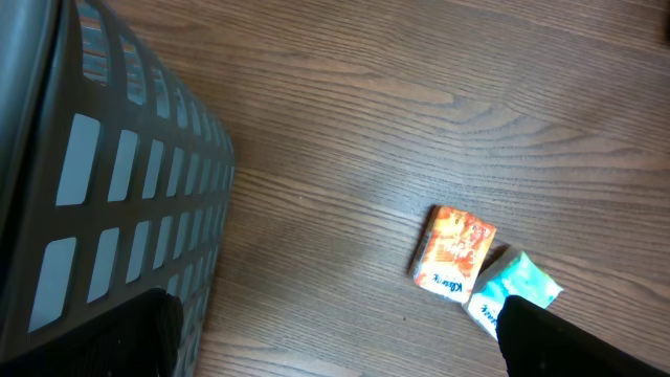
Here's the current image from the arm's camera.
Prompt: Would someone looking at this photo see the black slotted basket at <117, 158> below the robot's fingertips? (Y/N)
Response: N.

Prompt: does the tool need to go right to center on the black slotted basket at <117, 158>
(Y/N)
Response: N

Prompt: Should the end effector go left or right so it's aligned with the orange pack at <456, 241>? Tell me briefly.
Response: Pretty sure it's right.

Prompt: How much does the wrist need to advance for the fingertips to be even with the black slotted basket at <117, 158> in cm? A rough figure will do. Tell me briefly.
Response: 4 centimeters from the fingertips.

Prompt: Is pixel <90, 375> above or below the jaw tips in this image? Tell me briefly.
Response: In the image, pixel <90, 375> is below the jaw tips.

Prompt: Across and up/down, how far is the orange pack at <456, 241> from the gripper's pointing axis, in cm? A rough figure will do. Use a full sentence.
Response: It's 11 centimeters right and 10 centimeters down in the gripper's frame.

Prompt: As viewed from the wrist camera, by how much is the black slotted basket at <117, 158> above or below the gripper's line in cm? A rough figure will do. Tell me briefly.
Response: Around 3 centimeters up, I think.

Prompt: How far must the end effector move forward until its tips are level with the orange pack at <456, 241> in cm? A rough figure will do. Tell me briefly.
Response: 18 centimeters from the fingertips.

